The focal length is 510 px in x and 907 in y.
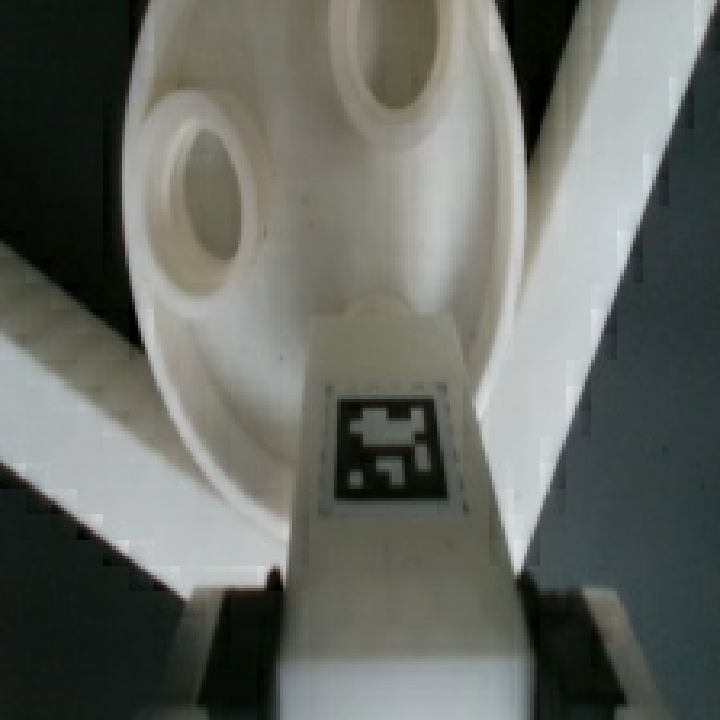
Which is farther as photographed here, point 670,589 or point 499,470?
point 670,589

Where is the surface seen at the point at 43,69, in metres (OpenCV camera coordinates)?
(-0.098, -0.049, 0.155)

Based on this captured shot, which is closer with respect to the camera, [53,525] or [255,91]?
[255,91]

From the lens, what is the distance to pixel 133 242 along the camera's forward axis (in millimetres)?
133

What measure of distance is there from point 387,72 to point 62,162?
0.337ft

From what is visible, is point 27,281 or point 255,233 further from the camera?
point 27,281

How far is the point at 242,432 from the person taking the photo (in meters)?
0.157

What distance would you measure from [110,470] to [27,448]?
23mm

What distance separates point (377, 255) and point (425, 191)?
18 mm

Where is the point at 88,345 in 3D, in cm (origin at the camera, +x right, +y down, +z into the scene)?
(-8.4, -0.1, 15.5)

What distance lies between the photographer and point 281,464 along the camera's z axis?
0.513 ft

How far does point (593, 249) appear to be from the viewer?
127 mm

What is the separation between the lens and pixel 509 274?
129mm

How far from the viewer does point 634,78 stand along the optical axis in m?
0.121

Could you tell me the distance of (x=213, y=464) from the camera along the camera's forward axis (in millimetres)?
142

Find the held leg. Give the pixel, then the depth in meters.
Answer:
(403,483), 0.081 meters

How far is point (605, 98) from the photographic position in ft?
0.399

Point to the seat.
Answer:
(306,306)

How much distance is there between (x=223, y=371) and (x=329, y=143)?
0.051 m
